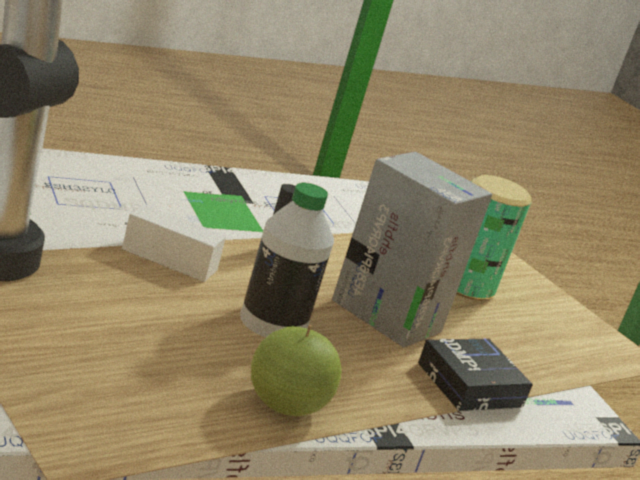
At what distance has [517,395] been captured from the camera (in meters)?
1.017

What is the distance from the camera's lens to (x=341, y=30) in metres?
4.056

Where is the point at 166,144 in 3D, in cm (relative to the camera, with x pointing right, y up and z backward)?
(-41.2, 25.6, -300.7)

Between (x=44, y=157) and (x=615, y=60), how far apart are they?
396.4cm

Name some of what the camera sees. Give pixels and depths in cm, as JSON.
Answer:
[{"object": "box", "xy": [410, 247], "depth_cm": 104.4}]

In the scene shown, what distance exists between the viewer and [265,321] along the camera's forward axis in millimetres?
1012

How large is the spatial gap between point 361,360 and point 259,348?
153 millimetres

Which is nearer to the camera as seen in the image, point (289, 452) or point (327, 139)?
point (289, 452)

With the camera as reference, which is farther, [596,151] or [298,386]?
[596,151]

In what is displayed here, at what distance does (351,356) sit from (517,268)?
0.357 m

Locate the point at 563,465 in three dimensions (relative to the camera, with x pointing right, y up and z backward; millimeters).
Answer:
(219, -203, -1007)

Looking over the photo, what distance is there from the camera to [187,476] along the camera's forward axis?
85.4cm

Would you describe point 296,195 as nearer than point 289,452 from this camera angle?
No

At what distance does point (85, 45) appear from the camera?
139.97 inches

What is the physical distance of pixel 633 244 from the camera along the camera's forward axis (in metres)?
3.290

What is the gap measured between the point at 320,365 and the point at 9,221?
30.5 centimetres

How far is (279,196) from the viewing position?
114.5 centimetres

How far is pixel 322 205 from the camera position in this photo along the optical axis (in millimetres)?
986
